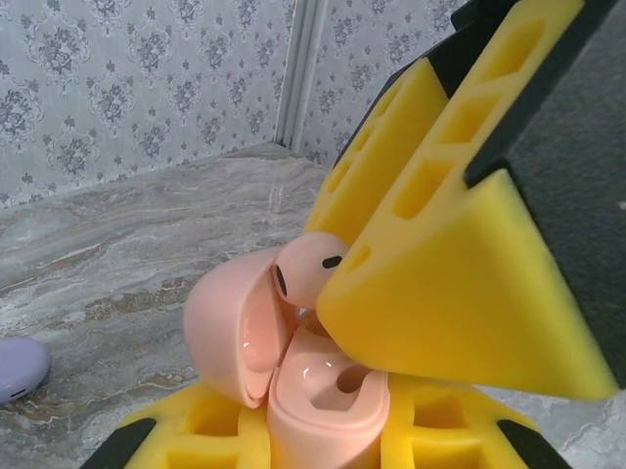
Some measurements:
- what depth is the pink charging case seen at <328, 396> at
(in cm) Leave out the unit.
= 6.9
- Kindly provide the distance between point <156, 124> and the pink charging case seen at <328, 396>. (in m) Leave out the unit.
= 0.601
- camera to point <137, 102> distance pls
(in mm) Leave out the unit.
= 542
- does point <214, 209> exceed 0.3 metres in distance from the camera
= Yes.
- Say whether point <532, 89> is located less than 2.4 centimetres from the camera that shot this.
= No.
